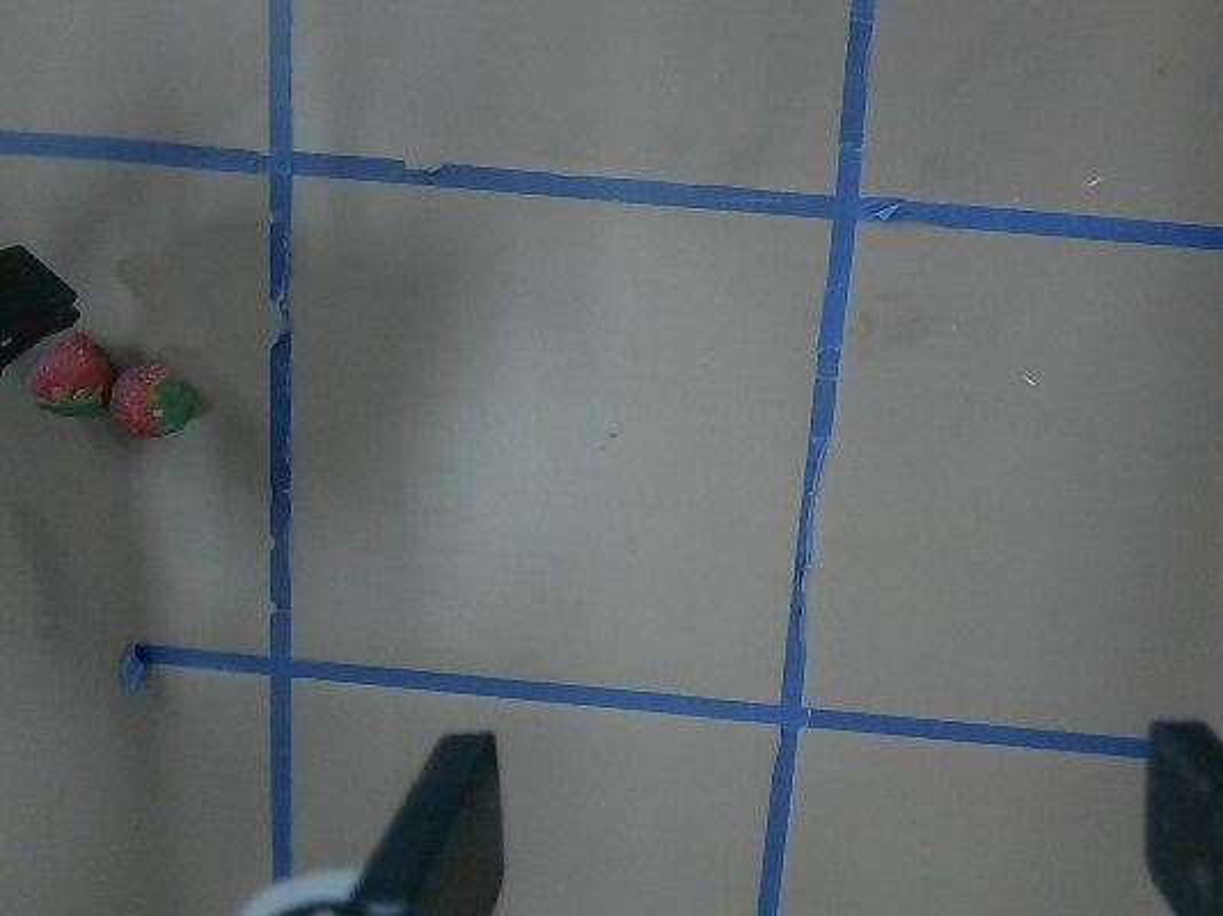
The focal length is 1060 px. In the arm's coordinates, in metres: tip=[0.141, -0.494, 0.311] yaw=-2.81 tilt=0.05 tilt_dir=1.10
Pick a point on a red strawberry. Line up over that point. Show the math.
Red strawberry: at (74, 376)
Going straight down, the gripper lands at: (794, 401)
Offset right in the image ≈ -0.310 m
Offset up in the image ≈ 0.022 m
Image right, in the arm's axes = (cos(yaw), sin(yaw)) = (cos(-2.81), sin(-2.81)) = (-0.946, -0.326)
Image up, in the arm's axes = (-sin(yaw), cos(yaw)) = (0.326, -0.946)
Move = offset right * image right + offset up * image up = -0.310 * (-0.946, -0.326) + 0.022 * (0.326, -0.946) = (0.300, 0.080) m
Goal = tip + move = (0.141, -0.494) + (0.300, 0.080) = (0.441, -0.414) m
Length of the move = sqrt(0.300^2 + 0.080^2) = 0.310 m
Lined up before moving (within 0.02 m)? 0.310 >= 0.02, so no
